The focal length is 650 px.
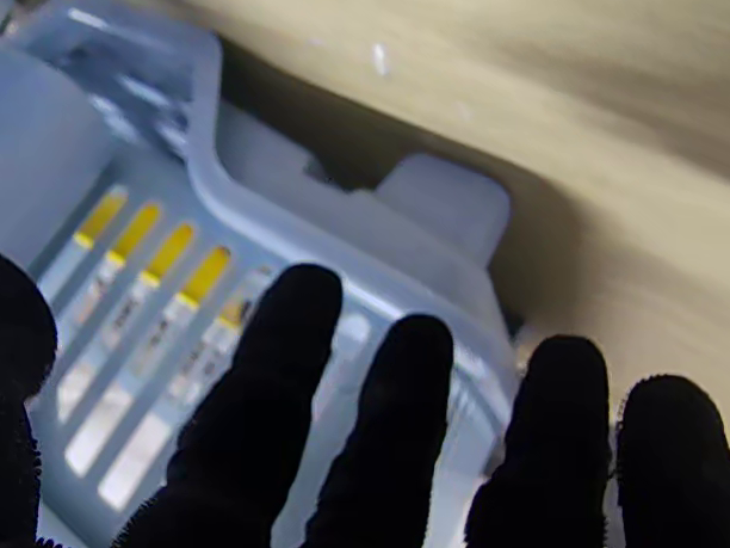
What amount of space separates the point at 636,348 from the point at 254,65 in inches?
9.09

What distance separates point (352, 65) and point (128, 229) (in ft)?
0.375

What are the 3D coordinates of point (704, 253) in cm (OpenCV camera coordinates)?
(10.6, -0.6, 21.8)

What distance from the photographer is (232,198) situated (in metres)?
0.238

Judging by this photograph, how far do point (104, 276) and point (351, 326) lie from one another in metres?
0.112

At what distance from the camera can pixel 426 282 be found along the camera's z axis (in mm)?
222

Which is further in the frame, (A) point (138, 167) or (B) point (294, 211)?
(A) point (138, 167)

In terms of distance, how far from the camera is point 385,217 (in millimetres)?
240

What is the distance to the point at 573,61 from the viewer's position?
0.549 ft

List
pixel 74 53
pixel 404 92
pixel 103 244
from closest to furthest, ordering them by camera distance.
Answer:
pixel 404 92
pixel 103 244
pixel 74 53

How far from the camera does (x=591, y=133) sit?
0.191 metres

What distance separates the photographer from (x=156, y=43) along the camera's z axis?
0.896 ft

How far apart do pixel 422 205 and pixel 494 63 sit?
7.1 centimetres

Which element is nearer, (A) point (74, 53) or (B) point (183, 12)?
(B) point (183, 12)

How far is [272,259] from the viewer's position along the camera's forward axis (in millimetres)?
240

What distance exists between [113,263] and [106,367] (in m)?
0.053

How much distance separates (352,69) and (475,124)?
4.8 centimetres

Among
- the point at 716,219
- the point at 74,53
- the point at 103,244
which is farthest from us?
the point at 74,53

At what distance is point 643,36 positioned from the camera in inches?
5.82

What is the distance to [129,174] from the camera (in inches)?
10.70

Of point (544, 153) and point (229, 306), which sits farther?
point (229, 306)

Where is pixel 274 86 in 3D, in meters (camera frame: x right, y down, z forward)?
(-0.040, -0.082, 0.283)

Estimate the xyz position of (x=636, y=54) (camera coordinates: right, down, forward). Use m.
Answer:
(0.061, -0.050, 0.154)
